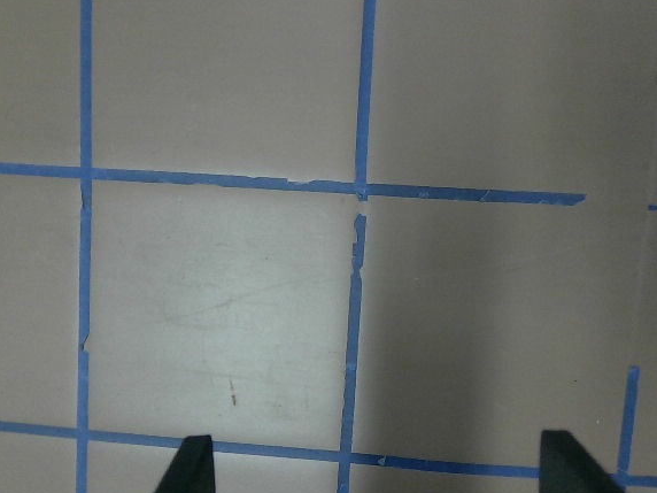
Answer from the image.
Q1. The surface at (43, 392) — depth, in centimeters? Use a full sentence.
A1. The depth of the surface at (43, 392) is 48.6 cm.

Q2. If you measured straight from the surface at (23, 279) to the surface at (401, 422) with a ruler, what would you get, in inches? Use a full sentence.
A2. The segment joining the surface at (23, 279) and the surface at (401, 422) has a length of 14.2 in.

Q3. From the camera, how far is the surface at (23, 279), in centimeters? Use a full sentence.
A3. The z-distance from the camera to the surface at (23, 279) is 47.8 cm.

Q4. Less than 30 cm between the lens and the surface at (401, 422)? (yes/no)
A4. No

